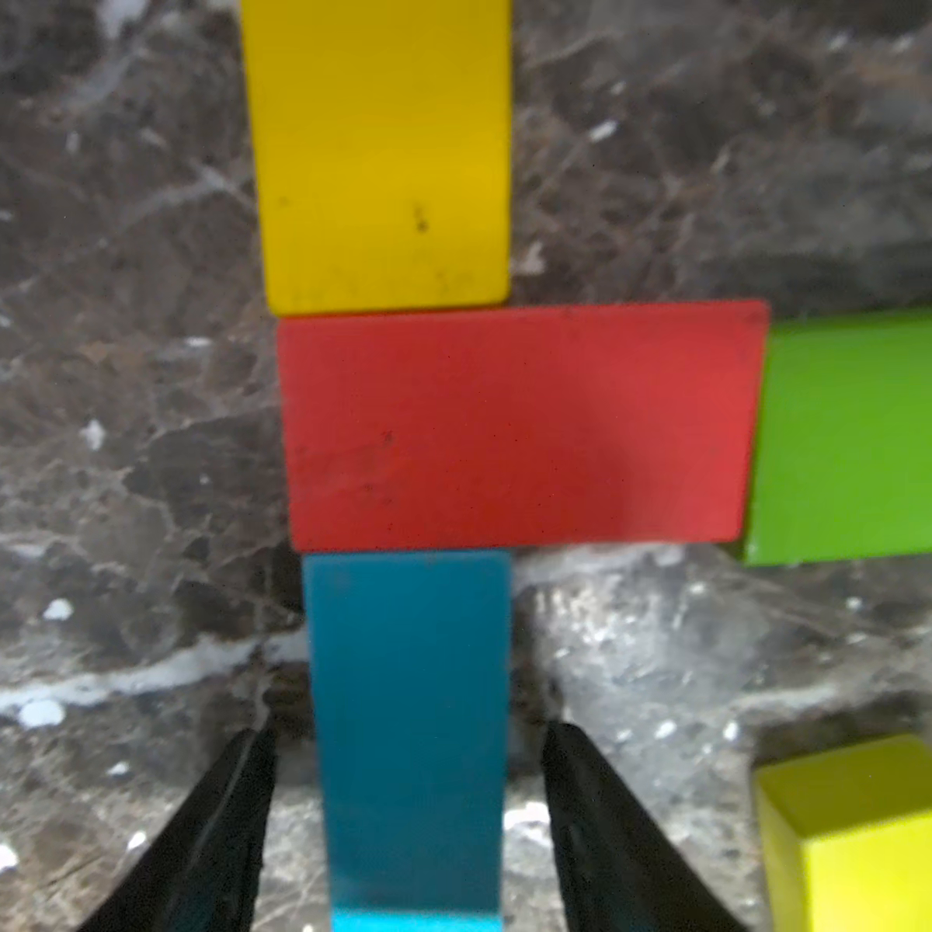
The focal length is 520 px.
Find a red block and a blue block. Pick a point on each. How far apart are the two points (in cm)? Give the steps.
Red block: at (523, 425), depth ~ 6.5 cm
Blue block: at (408, 616), depth ~ 7.2 cm
Offset across the image ~ 2.8 cm
Depth offset = 7.2 - 6.5 = 0.7 cm
Distance = sqrt(offset across the image**2 + depth offset**2) = sqrt(2.8**2 + 0.7**2) = 2.9 cm
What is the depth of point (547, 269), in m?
0.075
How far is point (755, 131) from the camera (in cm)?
7.1
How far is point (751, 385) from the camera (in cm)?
6.3
